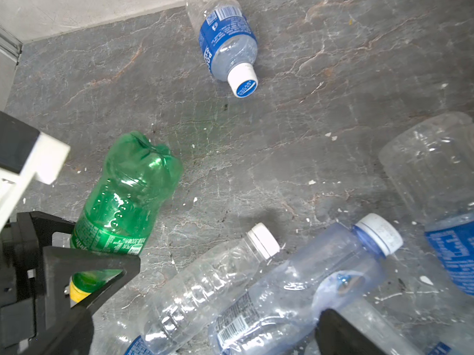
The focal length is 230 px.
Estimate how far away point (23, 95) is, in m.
0.488
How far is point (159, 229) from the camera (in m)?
0.309
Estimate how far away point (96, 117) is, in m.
0.396
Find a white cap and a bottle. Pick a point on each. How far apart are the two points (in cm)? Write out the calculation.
White cap: pixel (243, 81), depth ≈ 26.1 cm
Bottle: pixel (227, 39), depth ≈ 25.8 cm
Offset across the image ≈ 4.6 cm
Depth offset = 26.1 − 25.8 = 0.3 cm
Distance = √(offset across the image² + depth offset²) = √(4.6² + 0.3²) = 4.6 cm
